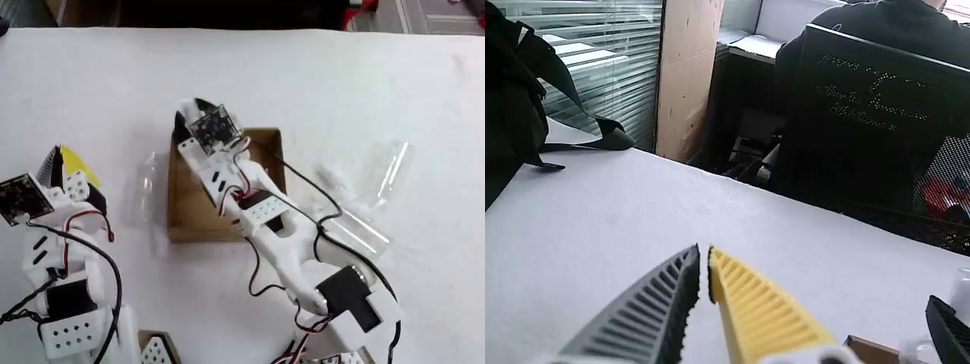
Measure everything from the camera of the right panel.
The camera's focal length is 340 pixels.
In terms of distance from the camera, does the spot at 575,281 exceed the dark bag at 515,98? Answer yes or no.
no

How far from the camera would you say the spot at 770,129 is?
1750 millimetres

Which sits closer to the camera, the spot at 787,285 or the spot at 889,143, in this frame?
the spot at 787,285

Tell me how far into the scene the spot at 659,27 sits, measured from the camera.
922 millimetres

